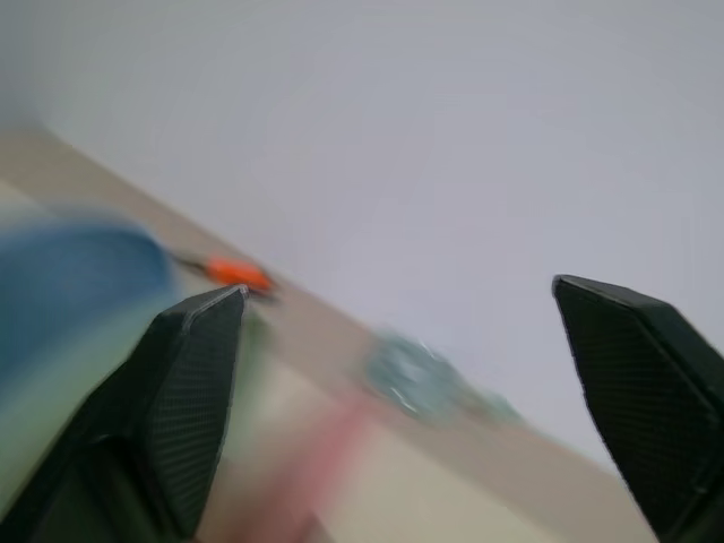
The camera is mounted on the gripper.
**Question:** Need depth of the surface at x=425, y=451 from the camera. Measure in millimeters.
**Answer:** 470

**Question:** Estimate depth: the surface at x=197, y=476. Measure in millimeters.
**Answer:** 72

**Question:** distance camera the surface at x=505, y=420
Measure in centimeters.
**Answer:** 56.2

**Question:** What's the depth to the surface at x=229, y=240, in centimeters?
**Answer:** 71.5

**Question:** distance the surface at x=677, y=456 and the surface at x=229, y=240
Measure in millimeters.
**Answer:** 701

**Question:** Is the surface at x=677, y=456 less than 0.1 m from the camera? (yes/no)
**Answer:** yes

